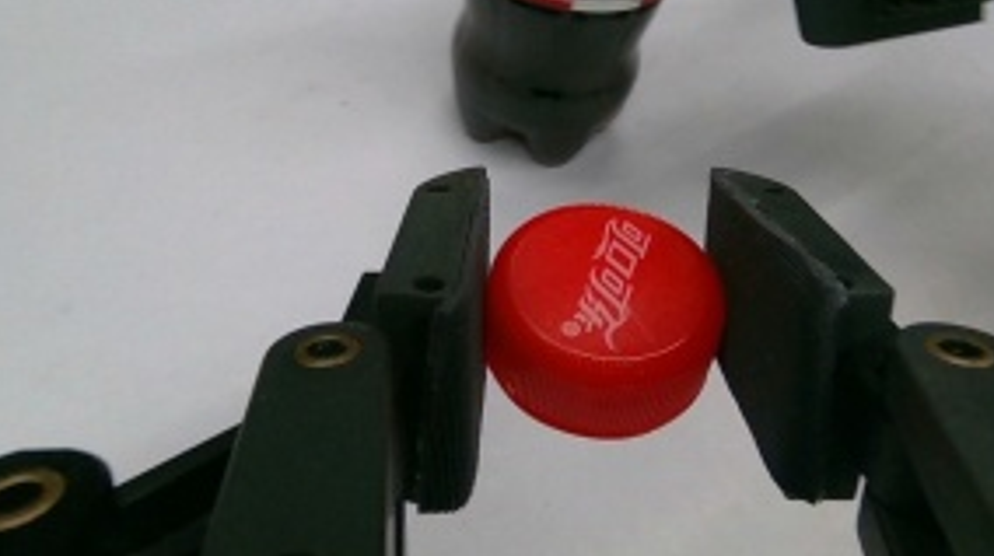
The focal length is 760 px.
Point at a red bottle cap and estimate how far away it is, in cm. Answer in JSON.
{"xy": [603, 316], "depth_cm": 9.6}
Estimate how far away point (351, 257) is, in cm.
22.0
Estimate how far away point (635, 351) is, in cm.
9.3
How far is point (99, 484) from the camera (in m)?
0.060
